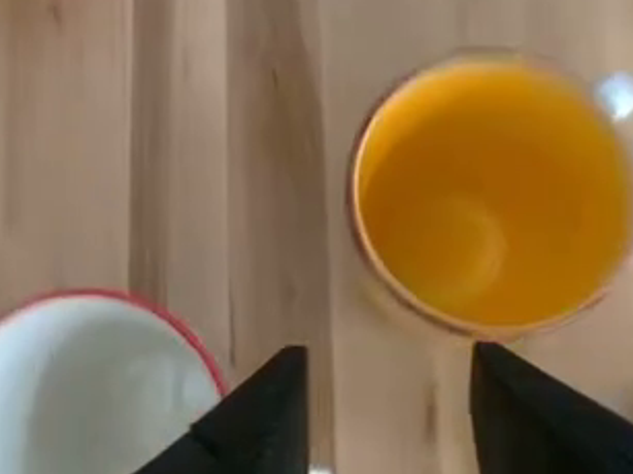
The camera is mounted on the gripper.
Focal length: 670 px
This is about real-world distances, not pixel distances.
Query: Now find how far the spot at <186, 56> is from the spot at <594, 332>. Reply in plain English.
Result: Between the spot at <594, 332> and the spot at <186, 56>, the distance is 22.2 centimeters.
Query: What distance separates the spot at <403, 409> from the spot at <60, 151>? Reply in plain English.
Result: The spot at <60, 151> lies at a distance from the spot at <403, 409> of about 19.1 centimeters.
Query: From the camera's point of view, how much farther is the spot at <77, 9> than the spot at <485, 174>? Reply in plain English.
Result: The depth gap between the spot at <485, 174> and the farther spot at <77, 9> is 5.7 centimeters.
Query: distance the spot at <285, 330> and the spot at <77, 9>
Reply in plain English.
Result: Measured in 3D, the distance from the spot at <285, 330> to the spot at <77, 9> is 18.2 centimeters.
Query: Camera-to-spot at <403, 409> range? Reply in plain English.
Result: The estimated depth of the spot at <403, 409> from the camera is 28.1 centimeters.
